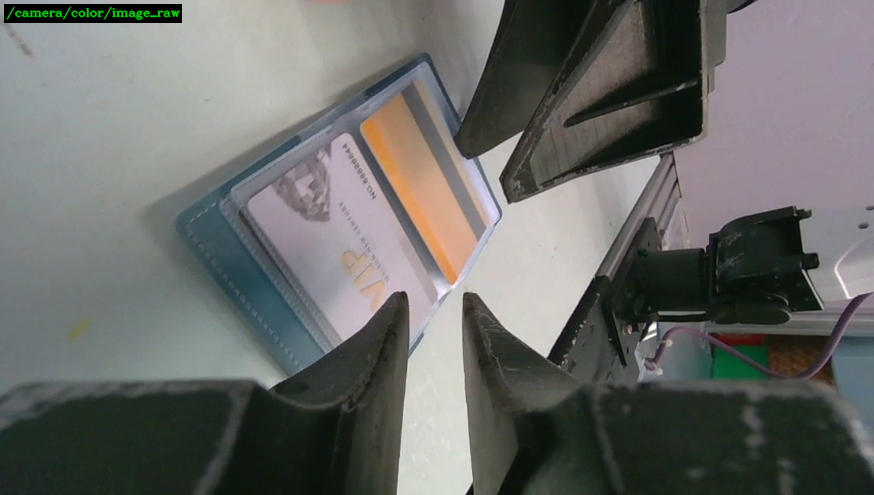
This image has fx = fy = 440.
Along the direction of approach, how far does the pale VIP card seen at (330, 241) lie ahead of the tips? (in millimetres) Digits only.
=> 25
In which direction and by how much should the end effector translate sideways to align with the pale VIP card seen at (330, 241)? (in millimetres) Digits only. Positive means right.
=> -39
